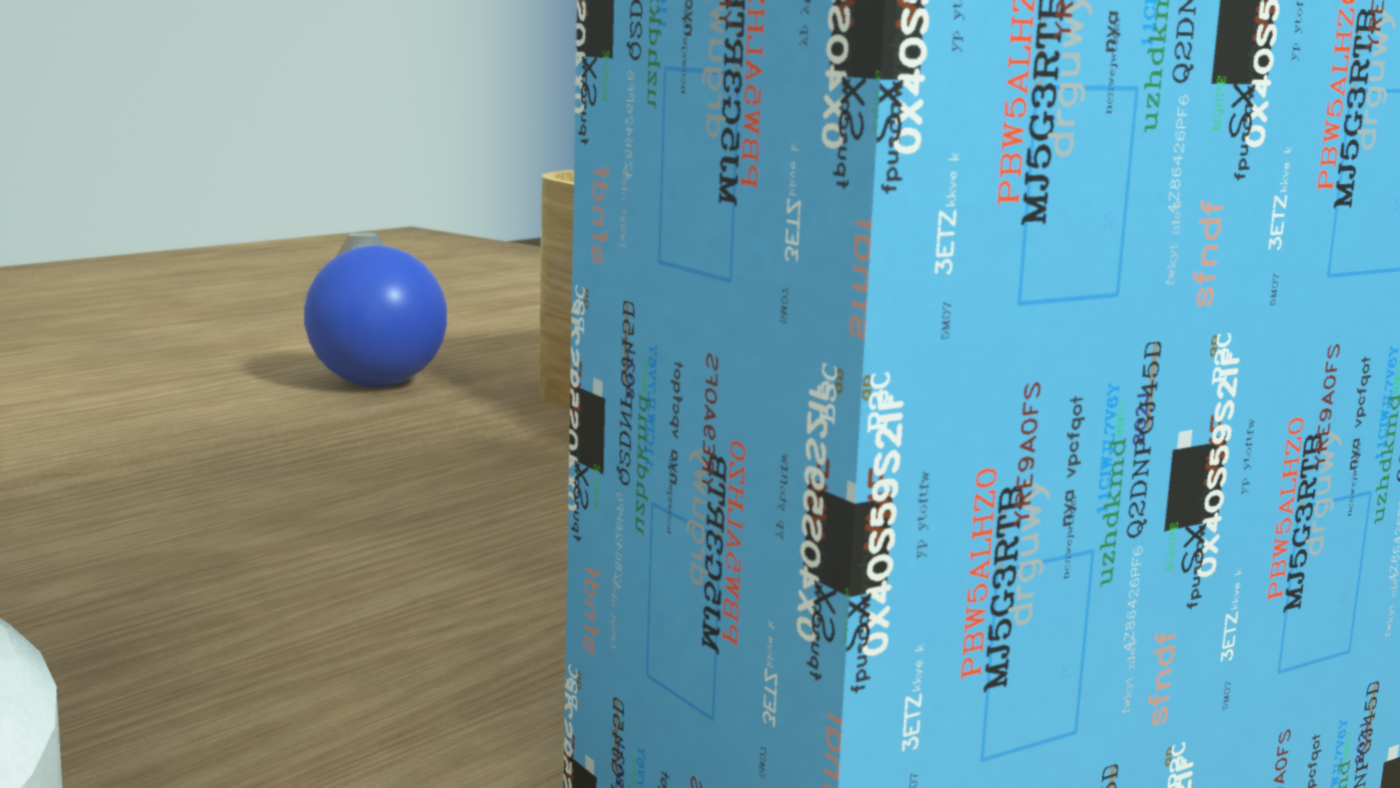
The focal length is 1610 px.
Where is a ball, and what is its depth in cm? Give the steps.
Location: (375, 316)
Edge pixels: (304, 316), (446, 316)
Span in the image = 446 - 304 = 142 px
Physical span ≈ 4.1 cm
Depth = focal length × physical span / span in the image = 1610 × 4.1 / 142 = 46.5 cm
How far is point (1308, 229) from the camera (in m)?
0.198
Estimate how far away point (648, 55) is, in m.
0.192
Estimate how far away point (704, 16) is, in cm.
18.1
